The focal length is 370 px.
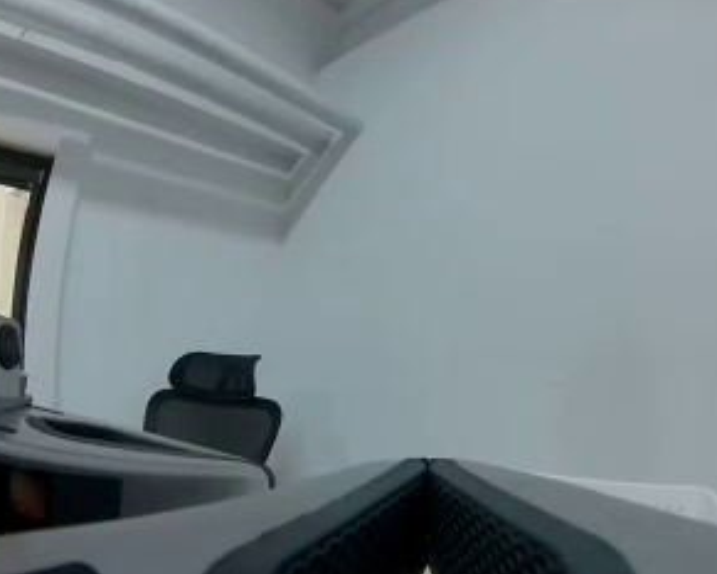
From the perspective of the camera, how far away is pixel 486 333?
1.043 meters

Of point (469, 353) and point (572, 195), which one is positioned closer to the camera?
point (572, 195)

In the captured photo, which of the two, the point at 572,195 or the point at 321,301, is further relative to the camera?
the point at 321,301

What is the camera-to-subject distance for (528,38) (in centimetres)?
101.8

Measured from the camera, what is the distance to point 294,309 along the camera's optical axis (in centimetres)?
168.1

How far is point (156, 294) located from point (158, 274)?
0.078 metres

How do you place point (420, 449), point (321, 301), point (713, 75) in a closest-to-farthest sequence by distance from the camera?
point (713, 75) < point (420, 449) < point (321, 301)

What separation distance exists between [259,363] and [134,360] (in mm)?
596

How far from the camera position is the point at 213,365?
1.270 m

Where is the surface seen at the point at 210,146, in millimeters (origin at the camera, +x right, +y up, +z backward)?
(-650, 594, -1544)

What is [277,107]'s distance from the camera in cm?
142.4

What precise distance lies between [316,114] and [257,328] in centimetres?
97.7

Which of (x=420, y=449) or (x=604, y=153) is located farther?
(x=420, y=449)

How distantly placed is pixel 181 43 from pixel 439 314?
4.052ft

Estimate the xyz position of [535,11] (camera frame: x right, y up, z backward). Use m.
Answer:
(0.577, 0.961, -1.005)

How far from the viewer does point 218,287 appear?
1.626m

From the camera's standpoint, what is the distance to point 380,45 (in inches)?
60.00

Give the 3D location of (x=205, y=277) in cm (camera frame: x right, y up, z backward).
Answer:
(-65.3, 3.9, -158.9)

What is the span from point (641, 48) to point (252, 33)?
1.715m

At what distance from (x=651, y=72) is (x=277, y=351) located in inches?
70.09

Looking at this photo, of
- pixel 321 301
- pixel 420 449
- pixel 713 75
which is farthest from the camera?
pixel 321 301

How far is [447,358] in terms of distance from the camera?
1.128 metres

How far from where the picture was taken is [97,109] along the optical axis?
1230 millimetres
